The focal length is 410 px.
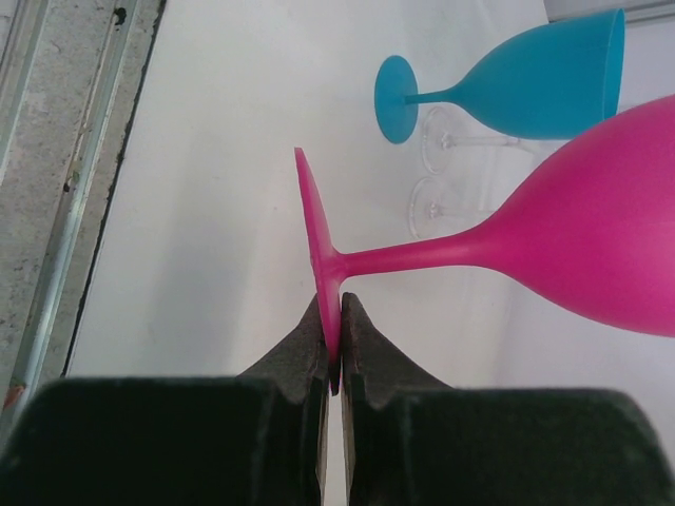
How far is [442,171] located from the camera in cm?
46.3

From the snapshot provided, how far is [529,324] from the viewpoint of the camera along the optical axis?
753 millimetres

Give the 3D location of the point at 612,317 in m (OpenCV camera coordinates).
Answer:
(0.079, 0.019, 0.119)

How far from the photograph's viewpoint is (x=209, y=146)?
225 mm

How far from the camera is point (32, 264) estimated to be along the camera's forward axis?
0.17m

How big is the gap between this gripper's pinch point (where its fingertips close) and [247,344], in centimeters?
13.8

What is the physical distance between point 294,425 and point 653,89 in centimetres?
90.8

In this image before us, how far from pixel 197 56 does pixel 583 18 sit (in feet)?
0.78

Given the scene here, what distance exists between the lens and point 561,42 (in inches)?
10.05

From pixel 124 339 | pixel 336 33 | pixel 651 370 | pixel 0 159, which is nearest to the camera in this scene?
pixel 0 159

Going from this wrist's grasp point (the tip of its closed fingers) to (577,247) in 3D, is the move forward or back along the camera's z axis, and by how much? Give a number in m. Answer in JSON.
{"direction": "back", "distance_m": 0.038}

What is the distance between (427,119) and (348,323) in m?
0.36

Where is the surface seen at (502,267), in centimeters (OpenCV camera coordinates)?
(5.0, 0.4, 12.8)

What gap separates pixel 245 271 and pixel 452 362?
41.3 centimetres

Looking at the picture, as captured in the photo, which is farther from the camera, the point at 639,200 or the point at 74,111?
the point at 74,111

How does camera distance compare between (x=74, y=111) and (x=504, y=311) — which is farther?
(x=504, y=311)

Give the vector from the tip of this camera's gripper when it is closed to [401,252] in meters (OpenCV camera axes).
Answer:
(0.020, -0.017, -0.023)

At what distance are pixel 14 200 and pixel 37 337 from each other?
58mm

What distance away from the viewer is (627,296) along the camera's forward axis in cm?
11.0

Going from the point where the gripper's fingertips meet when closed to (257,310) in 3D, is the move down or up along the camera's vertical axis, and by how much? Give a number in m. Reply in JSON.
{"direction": "down", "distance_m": 0.021}

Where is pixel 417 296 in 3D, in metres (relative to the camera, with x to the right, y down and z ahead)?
(0.084, 0.048, 0.456)

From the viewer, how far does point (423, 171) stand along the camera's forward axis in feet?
1.41

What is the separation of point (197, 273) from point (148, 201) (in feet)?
0.16

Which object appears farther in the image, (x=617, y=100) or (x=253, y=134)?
(x=617, y=100)

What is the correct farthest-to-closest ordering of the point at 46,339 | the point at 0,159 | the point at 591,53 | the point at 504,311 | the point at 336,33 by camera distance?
the point at 504,311 > the point at 336,33 > the point at 591,53 > the point at 46,339 > the point at 0,159

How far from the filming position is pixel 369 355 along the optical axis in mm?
89

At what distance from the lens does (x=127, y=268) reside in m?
0.20
